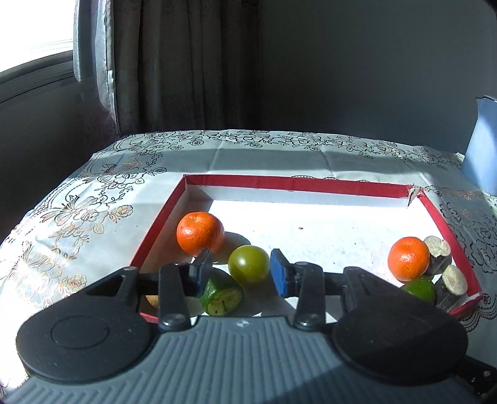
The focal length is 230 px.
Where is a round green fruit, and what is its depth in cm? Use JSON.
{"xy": [249, 264], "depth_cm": 16.9}
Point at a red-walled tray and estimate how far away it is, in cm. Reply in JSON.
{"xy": [280, 181], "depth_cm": 27.6}
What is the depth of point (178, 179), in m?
0.342
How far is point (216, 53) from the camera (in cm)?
76.4
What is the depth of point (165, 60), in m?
0.570
